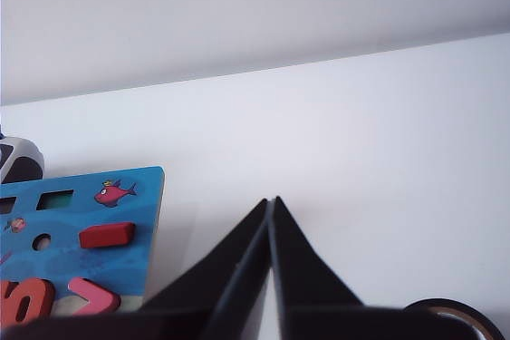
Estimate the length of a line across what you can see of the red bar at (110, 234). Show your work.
True span ≈ 3.3 cm
Opposite edges: (79, 237), (134, 232)
Span in pixels = √((134 - 79)² + (237 - 232)²) = 55 px
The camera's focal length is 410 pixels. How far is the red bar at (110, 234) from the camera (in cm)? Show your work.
Distance from the camera = focal length × true span / span in pixels = 410 × 3.3 / 55 = 24.6 cm
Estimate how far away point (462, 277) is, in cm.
25.9
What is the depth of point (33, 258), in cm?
26.4
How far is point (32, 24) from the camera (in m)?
0.514
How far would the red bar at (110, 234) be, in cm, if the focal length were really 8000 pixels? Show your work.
Distance from the camera = focal length × true span / span in pixels = 8000 × 3.3 / 55 = 480.0 cm
